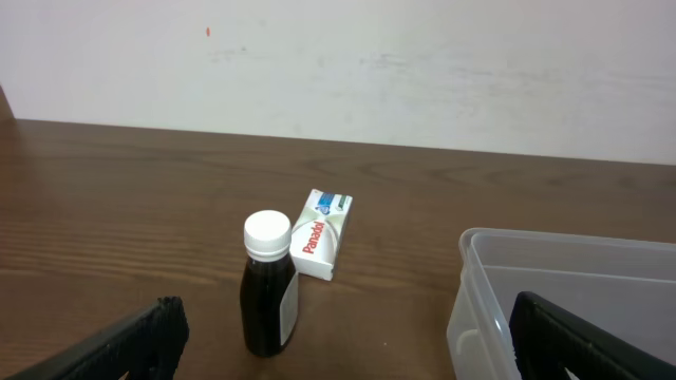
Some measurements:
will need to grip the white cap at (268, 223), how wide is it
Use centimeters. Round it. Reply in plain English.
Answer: The white cap at (268, 223) is roughly 3 centimeters across.
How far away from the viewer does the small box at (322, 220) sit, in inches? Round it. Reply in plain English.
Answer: The small box at (322, 220) appears at a camera distance of 14 inches.
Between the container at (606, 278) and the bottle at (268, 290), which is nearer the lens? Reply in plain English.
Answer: For the bottle at (268, 290) versus the container at (606, 278), closer to the camera is the bottle.
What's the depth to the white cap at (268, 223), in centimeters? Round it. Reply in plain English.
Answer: The camera sees the white cap at (268, 223) at a depth of 22 centimeters.
